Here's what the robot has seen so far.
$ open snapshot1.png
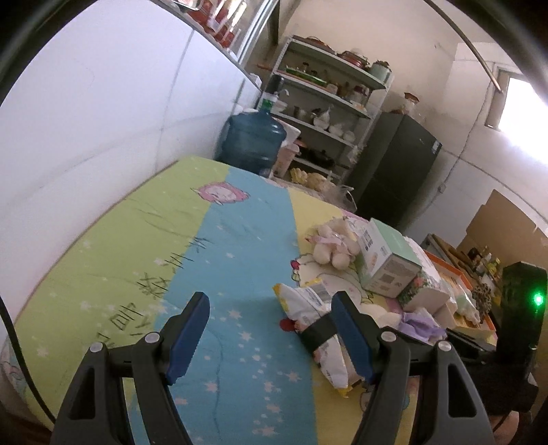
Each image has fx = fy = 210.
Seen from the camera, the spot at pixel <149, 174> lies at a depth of 12.3 inches.
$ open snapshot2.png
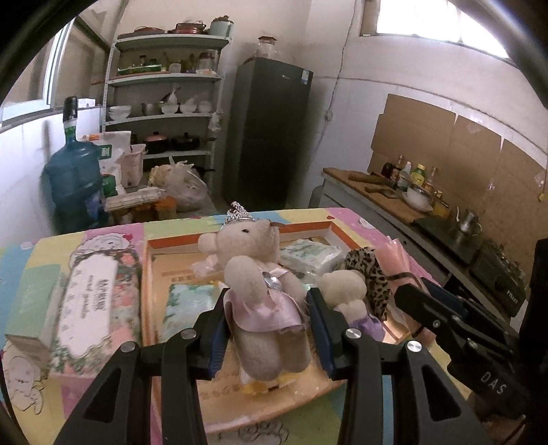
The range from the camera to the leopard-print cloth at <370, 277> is 8.8 inches.
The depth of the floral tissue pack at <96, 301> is 4.8 inches.
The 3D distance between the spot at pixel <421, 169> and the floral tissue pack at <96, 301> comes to 58.0 inches.
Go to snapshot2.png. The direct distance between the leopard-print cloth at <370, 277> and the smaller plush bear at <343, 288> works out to 2.0 inches.
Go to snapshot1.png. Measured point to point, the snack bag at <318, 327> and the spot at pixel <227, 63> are 25.4 inches apart.
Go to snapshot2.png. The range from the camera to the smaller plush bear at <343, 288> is 7.8 inches.
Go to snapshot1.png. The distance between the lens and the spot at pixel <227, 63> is 16.7 inches.
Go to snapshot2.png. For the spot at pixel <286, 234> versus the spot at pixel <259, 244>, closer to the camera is the spot at pixel <259, 244>.
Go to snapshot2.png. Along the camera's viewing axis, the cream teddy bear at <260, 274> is 4.1 inches out.
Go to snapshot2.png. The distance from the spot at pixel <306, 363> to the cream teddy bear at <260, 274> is 2.3 inches.
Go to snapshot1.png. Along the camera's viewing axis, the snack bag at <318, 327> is 6.2 inches out.
